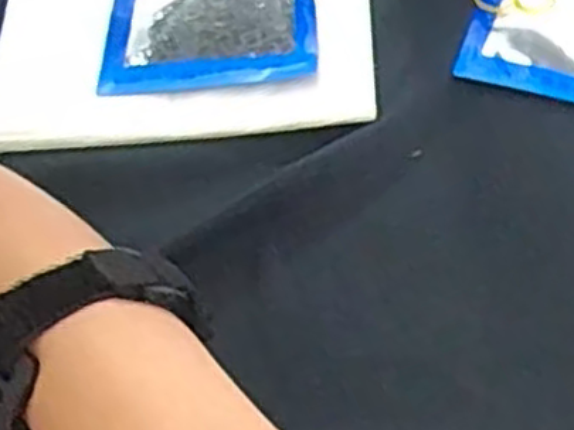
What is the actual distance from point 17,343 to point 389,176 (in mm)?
174

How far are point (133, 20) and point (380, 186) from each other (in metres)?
0.148

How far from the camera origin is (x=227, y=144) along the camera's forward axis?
40.2cm

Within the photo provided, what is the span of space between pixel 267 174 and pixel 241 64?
0.210ft

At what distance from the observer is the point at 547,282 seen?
34.9 centimetres

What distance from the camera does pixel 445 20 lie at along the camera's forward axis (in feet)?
1.407

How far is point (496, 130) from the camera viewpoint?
38.8 centimetres

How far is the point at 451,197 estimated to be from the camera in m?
0.373

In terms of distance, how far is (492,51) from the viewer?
16.53 inches

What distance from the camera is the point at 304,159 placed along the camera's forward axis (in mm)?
386

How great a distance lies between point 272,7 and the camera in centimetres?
42.9

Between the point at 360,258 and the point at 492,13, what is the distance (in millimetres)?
146

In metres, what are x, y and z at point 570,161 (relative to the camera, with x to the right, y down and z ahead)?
(0.116, -0.022, 0.376)

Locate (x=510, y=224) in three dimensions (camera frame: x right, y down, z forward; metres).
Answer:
(0.088, 0.004, 0.364)

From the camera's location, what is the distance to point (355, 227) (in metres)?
0.370

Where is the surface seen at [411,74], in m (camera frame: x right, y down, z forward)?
(0.055, -0.062, 0.411)
